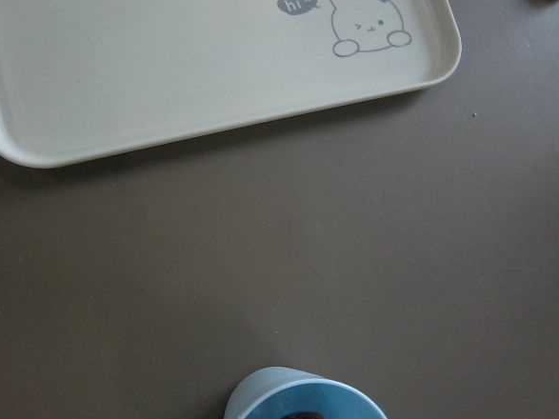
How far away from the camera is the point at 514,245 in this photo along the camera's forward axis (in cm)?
30.5

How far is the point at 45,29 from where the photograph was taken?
0.860ft

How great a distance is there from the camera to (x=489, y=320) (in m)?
0.291

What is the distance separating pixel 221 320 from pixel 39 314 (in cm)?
9.9

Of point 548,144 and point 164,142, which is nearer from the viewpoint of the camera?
point 164,142

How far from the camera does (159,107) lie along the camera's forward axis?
0.268m

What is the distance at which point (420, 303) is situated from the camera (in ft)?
0.931

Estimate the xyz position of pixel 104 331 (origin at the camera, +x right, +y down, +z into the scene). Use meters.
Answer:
(-0.097, 0.068, 0.243)

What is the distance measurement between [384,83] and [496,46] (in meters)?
0.098

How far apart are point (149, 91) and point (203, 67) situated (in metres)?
0.037

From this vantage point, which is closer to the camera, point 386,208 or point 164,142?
point 164,142

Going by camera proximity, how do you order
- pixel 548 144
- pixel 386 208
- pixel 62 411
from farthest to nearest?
1. pixel 548 144
2. pixel 386 208
3. pixel 62 411

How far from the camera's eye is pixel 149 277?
252 mm

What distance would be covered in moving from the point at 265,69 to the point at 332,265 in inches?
5.20

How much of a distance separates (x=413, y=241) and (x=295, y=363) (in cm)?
10.9

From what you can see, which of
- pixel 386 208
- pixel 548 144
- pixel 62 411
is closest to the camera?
pixel 62 411

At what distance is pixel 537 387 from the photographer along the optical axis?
29.0 cm

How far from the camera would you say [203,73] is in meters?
0.278

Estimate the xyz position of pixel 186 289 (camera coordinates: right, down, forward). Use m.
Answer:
(-0.054, 0.046, 0.255)

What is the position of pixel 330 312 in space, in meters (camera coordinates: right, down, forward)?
(0.031, 0.063, 0.271)

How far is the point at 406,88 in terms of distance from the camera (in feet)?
0.979

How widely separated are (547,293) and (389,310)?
4.56 inches
